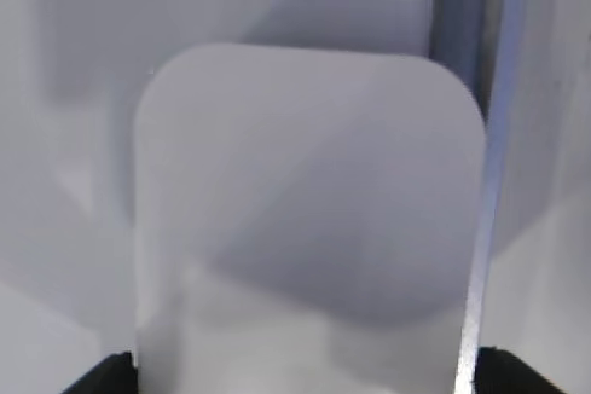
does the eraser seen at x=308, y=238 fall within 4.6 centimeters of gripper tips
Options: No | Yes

Yes

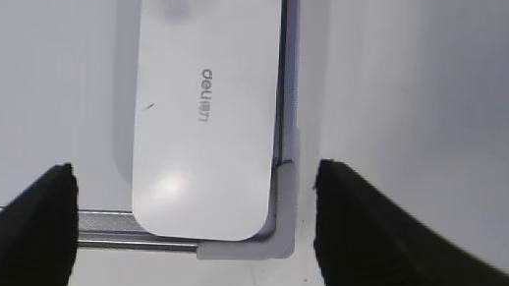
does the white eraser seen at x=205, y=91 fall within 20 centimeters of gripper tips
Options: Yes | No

Yes

